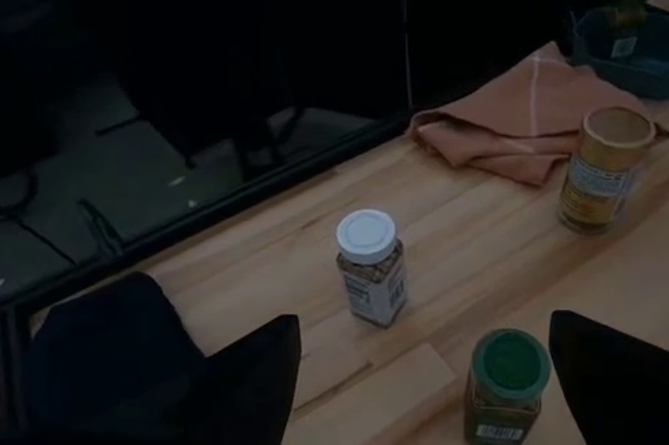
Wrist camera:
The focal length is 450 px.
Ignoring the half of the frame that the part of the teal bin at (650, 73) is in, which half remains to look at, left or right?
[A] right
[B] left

B

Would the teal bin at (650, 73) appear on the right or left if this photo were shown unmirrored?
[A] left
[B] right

B

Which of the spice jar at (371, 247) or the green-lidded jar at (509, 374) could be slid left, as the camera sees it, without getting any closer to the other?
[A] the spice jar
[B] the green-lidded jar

A

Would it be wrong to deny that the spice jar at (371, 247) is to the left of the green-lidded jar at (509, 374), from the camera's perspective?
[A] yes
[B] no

A

